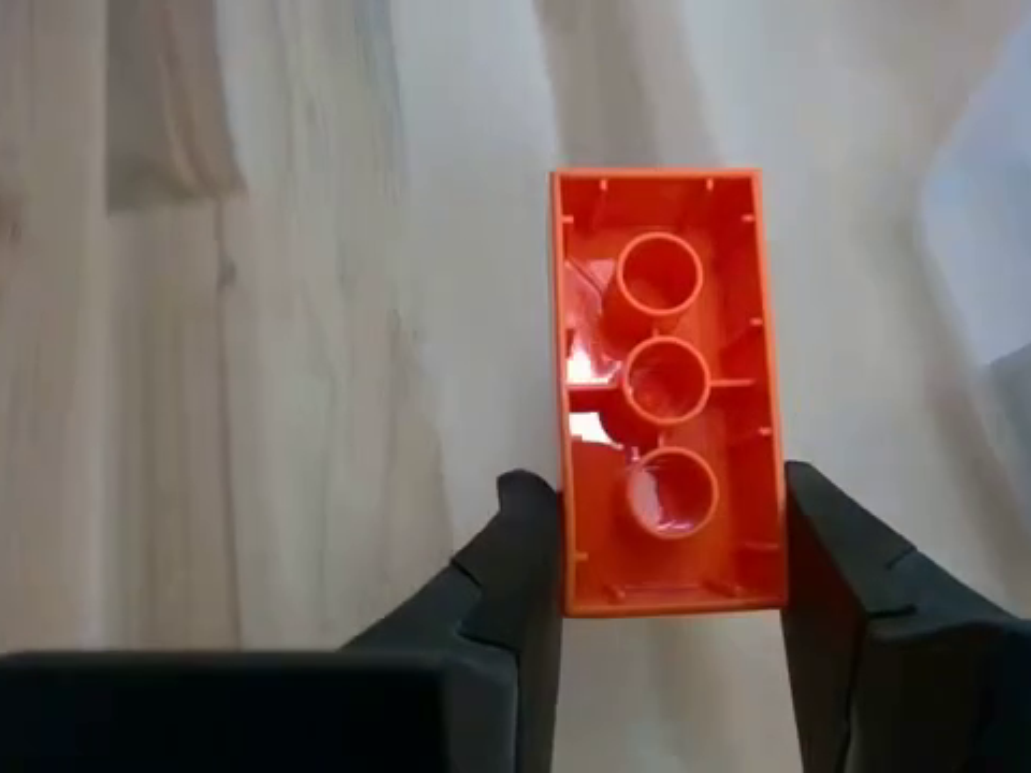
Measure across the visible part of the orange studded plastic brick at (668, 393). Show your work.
True span ≈ 6.2 cm
Opposite edges: (659, 171), (677, 613)
Span in pixels = √((677 − 659)² + (613 − 171)²) = 442 px
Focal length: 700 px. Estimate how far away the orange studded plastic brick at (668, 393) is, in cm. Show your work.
Distance = focal length × true span / span in pixels = 700 × 6.2 / 442 = 9.8 cm
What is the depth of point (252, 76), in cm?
20.9
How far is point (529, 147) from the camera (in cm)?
20.1
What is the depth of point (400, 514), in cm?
17.5
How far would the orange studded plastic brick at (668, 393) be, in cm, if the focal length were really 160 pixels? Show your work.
Distance = focal length × true span / span in pixels = 160 × 6.2 / 442 = 2.2 cm
